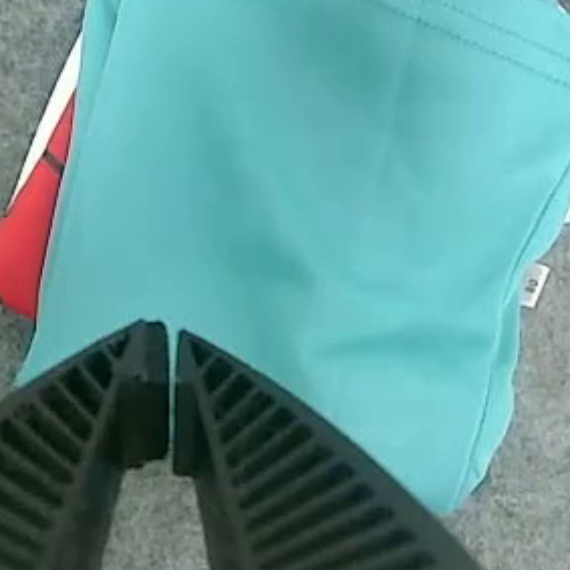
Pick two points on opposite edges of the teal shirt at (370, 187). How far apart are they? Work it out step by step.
Physical span ~ 14.4 cm
Edges: (77, 96), (550, 243)
Span in pixels = sqrt((550 - 77)**2 + (243 - 96)**2) = 495 px
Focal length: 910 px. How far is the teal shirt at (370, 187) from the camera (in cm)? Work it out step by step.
Depth = focal length * physical span / span in pixels = 910 * 14.4 / 495 = 26.5 cm
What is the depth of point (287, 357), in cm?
26.7
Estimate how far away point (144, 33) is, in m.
0.252
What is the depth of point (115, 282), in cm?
26.3
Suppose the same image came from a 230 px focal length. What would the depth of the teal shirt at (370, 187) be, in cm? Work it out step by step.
Depth = focal length * physical span / span in pixels = 230 * 14.4 / 495 = 6.7 cm
